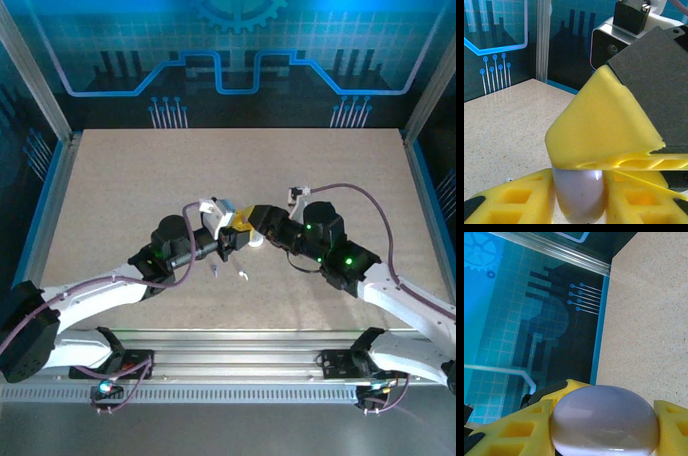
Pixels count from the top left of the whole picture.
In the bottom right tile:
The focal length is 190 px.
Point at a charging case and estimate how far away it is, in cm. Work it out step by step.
Pixel: (604, 422)
Edge pixels: (550, 420), (657, 420)
Apparent size = 657 - 550 = 107 px
Actual size ≈ 4.1 cm
Depth = focal length × actual size / apparent size = 190 × 4.1 / 107 = 7.3 cm
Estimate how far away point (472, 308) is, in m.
0.637
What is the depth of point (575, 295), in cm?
80.5
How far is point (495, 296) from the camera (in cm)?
67.2
